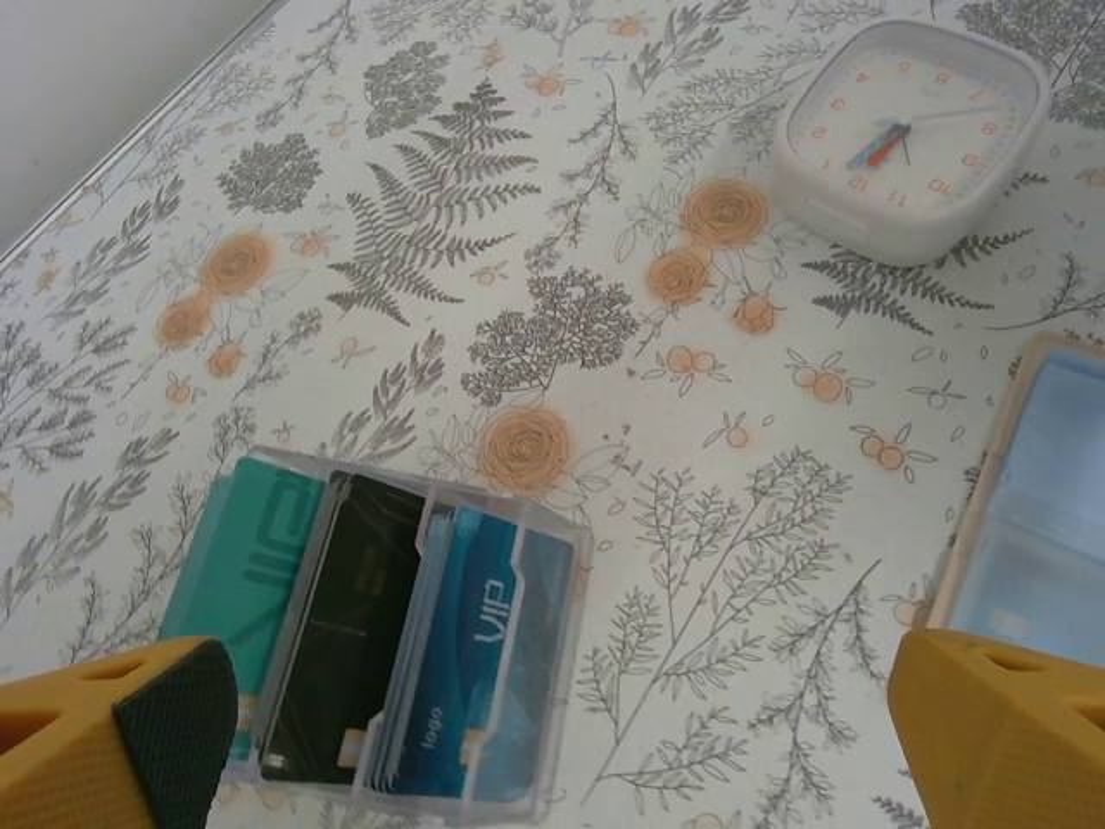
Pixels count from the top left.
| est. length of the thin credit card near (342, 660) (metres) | 0.09 |
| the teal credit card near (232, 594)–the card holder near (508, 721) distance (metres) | 0.10 |
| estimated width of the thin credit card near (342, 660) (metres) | 0.03 |
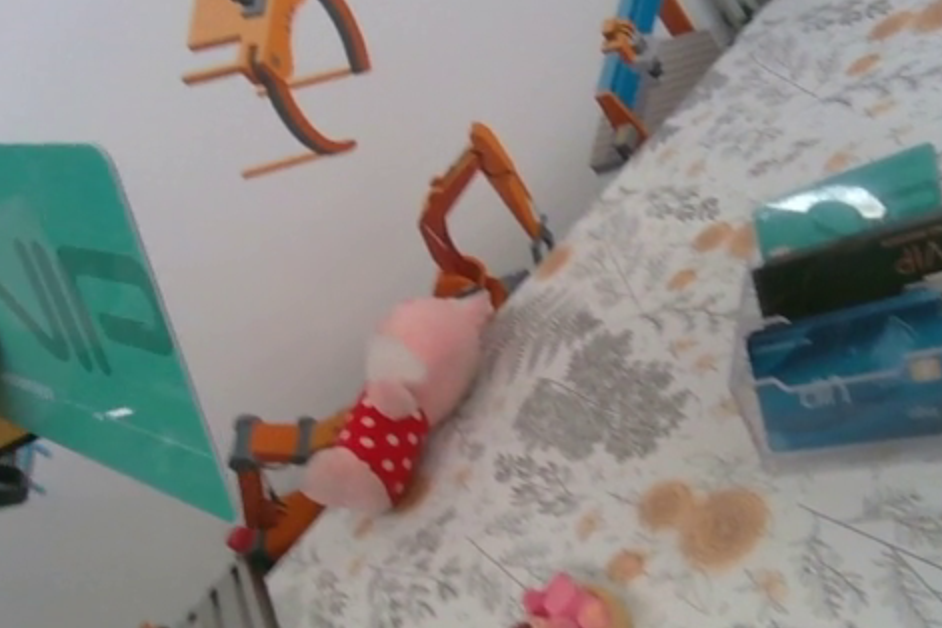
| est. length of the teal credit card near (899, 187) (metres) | 0.09 |
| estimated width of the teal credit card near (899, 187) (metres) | 0.03 |
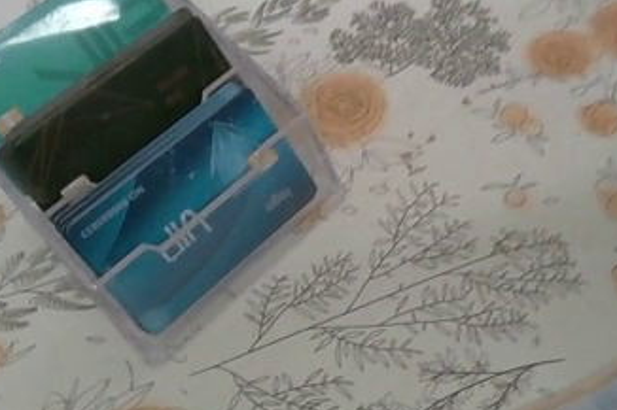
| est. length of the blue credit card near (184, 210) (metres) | 0.08 |
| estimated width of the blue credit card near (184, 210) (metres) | 0.06 |
